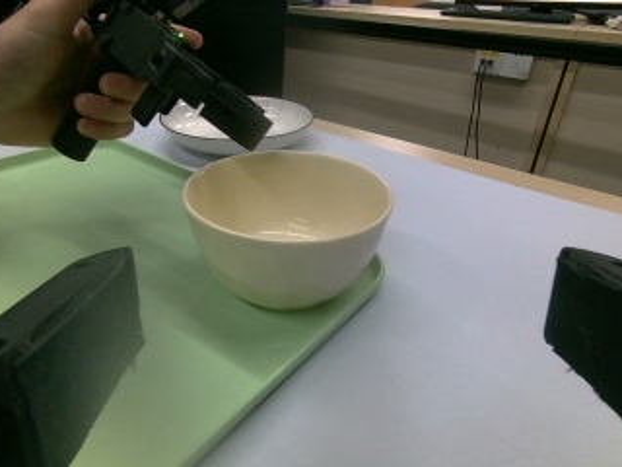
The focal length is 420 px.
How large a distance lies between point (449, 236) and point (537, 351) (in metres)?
0.117

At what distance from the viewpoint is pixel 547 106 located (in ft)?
4.264

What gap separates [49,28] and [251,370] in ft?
0.710

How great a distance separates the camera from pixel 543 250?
1.039 ft

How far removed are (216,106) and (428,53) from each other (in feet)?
4.506

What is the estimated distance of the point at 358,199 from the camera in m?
0.278

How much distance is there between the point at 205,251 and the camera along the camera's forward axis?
0.759 feet

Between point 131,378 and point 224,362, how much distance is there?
45 millimetres

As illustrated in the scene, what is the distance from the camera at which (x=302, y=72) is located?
1770 mm

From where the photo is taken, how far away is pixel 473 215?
1.179 ft

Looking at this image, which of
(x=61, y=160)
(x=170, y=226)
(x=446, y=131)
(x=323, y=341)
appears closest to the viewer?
(x=323, y=341)

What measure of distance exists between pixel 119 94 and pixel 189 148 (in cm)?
20.2

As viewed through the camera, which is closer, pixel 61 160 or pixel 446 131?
pixel 61 160

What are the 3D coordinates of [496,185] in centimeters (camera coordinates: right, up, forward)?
(17.9, 4.6, 40.9)

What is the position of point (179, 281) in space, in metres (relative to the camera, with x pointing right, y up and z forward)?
(-0.083, -0.030, 0.266)

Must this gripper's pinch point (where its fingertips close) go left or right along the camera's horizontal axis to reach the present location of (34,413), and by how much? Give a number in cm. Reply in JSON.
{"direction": "left", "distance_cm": 4.4}

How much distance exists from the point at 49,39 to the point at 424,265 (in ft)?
0.881

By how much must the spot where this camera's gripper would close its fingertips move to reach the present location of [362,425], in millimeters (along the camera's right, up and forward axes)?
(16, -77, 76)

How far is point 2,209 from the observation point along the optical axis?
1.096 ft

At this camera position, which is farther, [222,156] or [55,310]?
[222,156]

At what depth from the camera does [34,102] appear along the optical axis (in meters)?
0.256

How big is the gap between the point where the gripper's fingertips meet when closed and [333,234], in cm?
18.8

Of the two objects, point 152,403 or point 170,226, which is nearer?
point 152,403

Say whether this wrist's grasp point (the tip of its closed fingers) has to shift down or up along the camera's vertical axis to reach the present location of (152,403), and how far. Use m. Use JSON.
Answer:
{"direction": "down", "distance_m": 0.069}

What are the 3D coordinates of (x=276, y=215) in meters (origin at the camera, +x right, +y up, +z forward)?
(-0.025, 0.013, 0.307)

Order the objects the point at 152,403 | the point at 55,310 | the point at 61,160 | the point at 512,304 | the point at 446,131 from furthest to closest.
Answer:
the point at 446,131, the point at 61,160, the point at 512,304, the point at 152,403, the point at 55,310

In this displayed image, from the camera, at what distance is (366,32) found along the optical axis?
143.3cm
